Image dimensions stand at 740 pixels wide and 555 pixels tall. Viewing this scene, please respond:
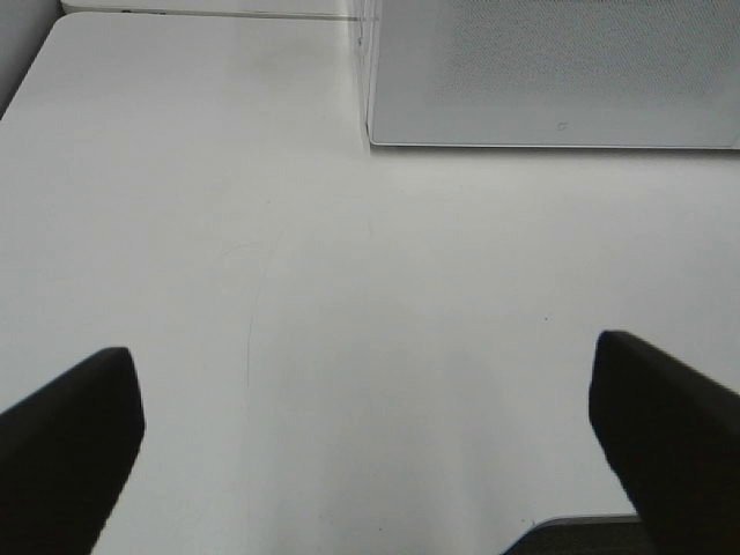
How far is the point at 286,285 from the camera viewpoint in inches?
17.25

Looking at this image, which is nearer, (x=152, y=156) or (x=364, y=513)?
(x=364, y=513)

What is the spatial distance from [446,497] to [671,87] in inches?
15.45

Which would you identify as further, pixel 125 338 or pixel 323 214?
pixel 323 214

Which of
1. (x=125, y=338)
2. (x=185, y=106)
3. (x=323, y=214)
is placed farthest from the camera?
(x=185, y=106)

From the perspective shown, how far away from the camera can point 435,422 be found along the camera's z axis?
0.372 metres

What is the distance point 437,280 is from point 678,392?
35.7cm

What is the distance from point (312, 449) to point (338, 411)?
0.030 m

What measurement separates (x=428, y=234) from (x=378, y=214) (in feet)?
0.154

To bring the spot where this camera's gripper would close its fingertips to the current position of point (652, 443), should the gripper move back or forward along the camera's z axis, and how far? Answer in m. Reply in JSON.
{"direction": "back", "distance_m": 0.020}

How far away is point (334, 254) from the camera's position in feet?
1.510

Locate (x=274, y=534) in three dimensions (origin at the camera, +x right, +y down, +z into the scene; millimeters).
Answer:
(-52, 158, 322)

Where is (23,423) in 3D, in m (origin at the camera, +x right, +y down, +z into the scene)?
(-0.052, 0.026, 0.088)

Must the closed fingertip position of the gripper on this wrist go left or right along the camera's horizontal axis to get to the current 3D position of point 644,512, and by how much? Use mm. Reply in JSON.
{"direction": "right", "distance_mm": 50}

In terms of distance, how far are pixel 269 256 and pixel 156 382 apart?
0.422 ft

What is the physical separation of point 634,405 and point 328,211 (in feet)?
1.314

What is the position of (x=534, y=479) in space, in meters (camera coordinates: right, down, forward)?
(0.102, 0.139, 0.353)

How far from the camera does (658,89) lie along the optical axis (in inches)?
19.67

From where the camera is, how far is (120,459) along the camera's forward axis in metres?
0.112

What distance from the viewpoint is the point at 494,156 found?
551 mm

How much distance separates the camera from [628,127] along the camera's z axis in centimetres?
53.1

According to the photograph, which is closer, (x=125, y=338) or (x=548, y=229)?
(x=125, y=338)

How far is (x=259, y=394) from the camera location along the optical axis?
1.237ft

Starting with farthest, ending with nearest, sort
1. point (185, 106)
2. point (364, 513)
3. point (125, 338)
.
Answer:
point (185, 106)
point (125, 338)
point (364, 513)

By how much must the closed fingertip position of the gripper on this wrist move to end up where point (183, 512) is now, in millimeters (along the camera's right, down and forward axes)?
(-105, 116, 206)

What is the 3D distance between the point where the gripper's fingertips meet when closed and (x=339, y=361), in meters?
0.281

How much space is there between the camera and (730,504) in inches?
3.17
